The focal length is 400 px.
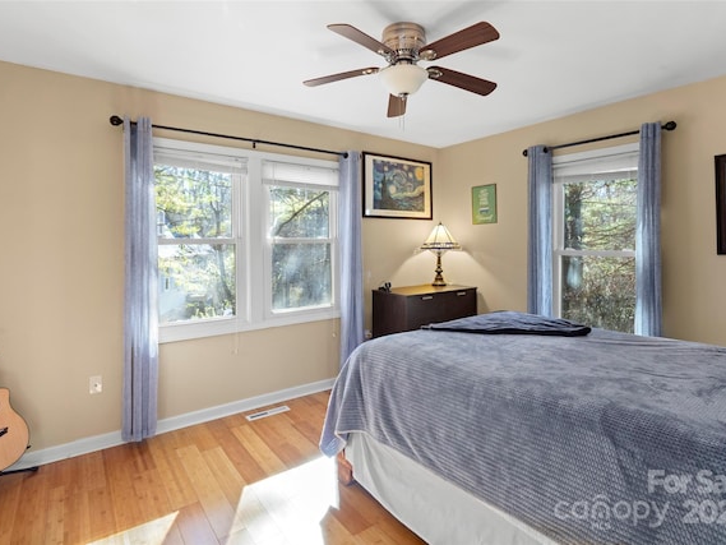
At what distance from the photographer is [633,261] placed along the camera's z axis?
10.2 feet

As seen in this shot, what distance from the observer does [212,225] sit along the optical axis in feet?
10.4

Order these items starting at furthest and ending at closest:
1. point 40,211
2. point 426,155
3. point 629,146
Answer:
point 426,155
point 629,146
point 40,211

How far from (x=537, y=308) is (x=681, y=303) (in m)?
1.01

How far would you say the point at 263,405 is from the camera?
3.37 m

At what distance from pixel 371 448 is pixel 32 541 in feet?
5.20

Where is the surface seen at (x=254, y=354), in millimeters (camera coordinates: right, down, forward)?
(-907, 684, 3360)

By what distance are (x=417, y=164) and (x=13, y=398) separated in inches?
152

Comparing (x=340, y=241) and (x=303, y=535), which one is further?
(x=340, y=241)

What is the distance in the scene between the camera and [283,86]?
2.79 meters

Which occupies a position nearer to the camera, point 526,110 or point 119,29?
point 119,29

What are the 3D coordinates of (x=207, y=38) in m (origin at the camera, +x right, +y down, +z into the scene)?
(-0.84, -1.26, 2.17)

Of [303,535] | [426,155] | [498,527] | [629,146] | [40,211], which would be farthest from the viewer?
[426,155]

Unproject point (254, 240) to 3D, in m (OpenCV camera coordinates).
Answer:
(-0.90, -0.26, 3.31)

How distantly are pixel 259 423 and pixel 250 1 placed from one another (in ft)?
8.84

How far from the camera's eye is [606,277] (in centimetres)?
329

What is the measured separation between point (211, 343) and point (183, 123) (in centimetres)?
168

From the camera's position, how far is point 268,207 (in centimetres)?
340

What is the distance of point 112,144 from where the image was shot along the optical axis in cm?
272

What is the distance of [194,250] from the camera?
3.11 metres

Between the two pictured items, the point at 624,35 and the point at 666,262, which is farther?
the point at 666,262

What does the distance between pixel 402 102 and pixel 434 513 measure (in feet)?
6.90

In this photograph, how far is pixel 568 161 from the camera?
3.40 metres
